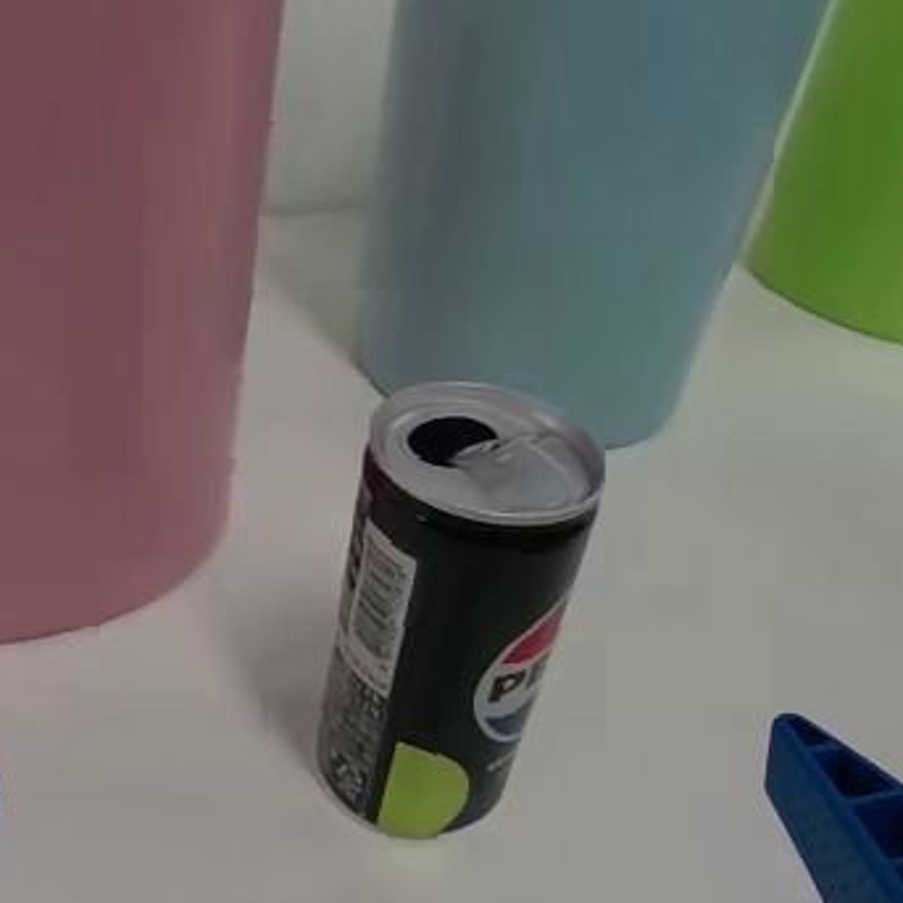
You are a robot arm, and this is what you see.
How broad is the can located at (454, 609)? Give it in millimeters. 49
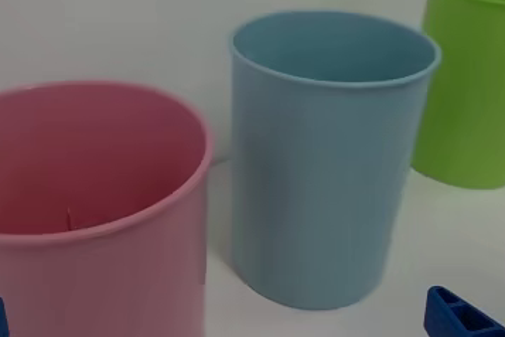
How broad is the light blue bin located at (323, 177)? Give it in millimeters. 144
